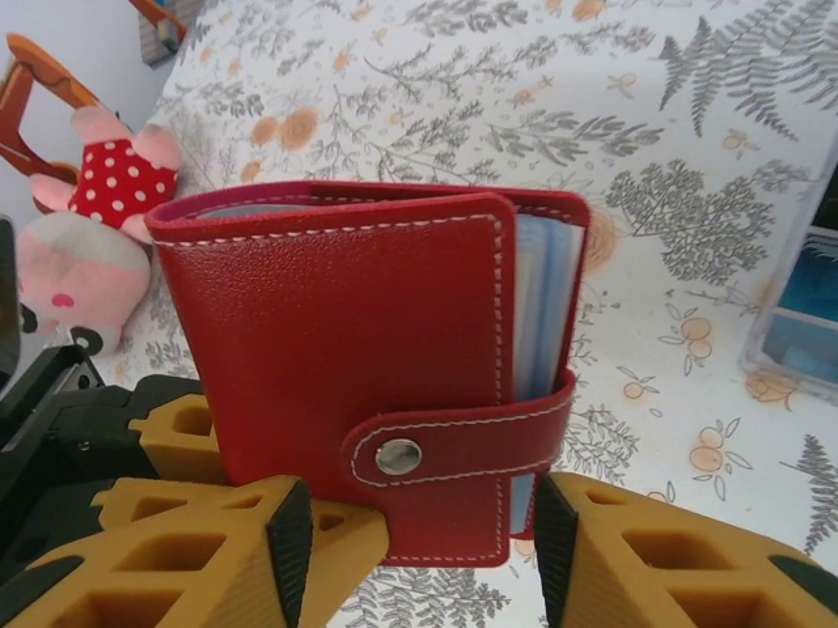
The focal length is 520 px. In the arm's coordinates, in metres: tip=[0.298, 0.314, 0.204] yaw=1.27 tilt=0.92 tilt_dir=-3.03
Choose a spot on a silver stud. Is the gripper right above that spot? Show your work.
Silver stud: at (398, 457)
Where the gripper would land: (487, 501)
Gap right in the picture ≈ -0.012 m
Gap up in the picture ≈ 0.009 m
Picture right, in the arm's axes = (cos(yaw), sin(yaw)) = (cos(1.27), sin(1.27)) = (0.296, 0.955)
Picture up, in the arm's axes = (-sin(yaw), cos(yaw)) = (-0.955, 0.296)
Move = gap right * picture right + gap up * picture up = -0.012 * (0.296, 0.955) + 0.009 * (-0.955, 0.296) = (-0.012, -0.009) m
Goal = tip + move = (0.298, 0.314) + (-0.012, -0.009) = (0.286, 0.305) m
Distance to move = sqrt((-0.012)^2 + (-0.009)^2) = 0.015 m
Lined up (within 0.02 m)? 0.015 < 0.02, so yes
